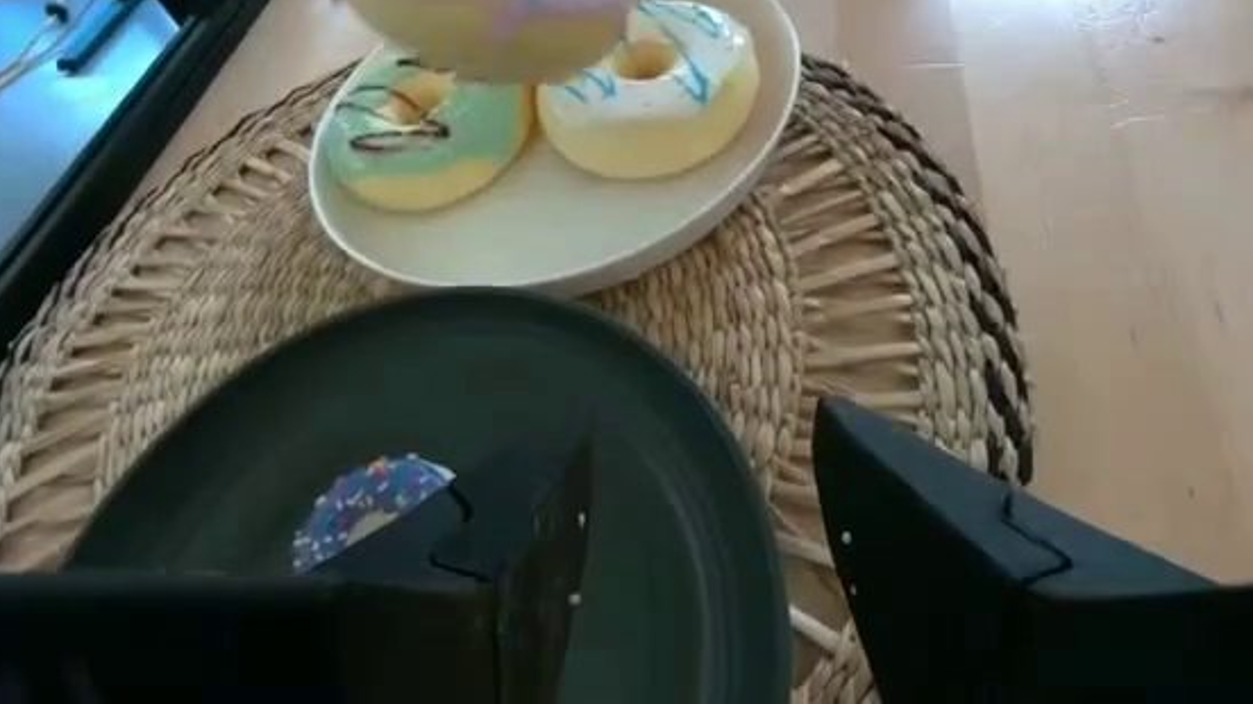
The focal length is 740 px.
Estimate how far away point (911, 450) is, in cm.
8.5
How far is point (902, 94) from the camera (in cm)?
28.8
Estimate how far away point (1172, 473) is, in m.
0.186
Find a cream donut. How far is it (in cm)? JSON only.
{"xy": [650, 87], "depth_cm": 25.5}
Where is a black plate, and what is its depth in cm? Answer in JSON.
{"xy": [661, 455], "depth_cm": 19.9}
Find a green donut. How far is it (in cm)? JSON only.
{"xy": [423, 132], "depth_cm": 26.9}
